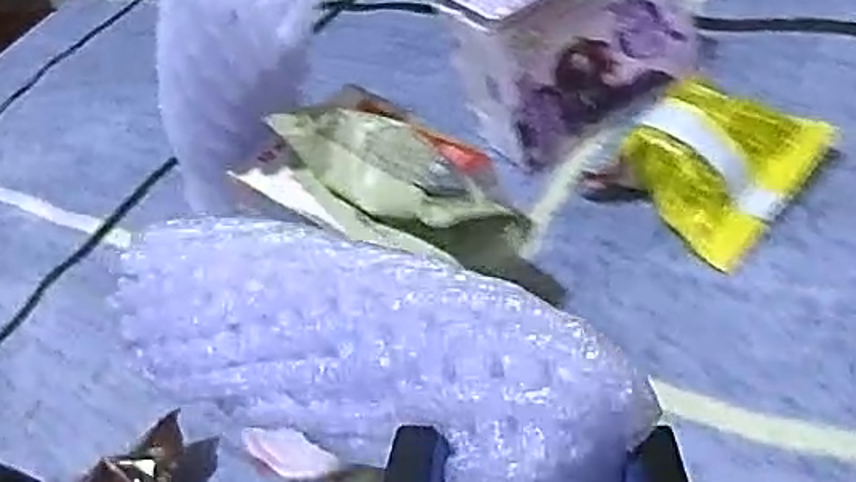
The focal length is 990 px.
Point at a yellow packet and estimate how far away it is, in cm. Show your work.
Position in the image: (720, 160)
Opposite edges: (660, 99), (783, 206)
Size in pixels = √((783 - 660)² + (206 - 99)²) = 163 px
Real size ≈ 4.3 cm
Distance = focal length · real size / size in pixels = 990 · 4.3 / 163 = 26.1 cm
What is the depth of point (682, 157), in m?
0.25
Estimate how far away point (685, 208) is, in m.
0.25
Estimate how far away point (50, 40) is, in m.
0.52
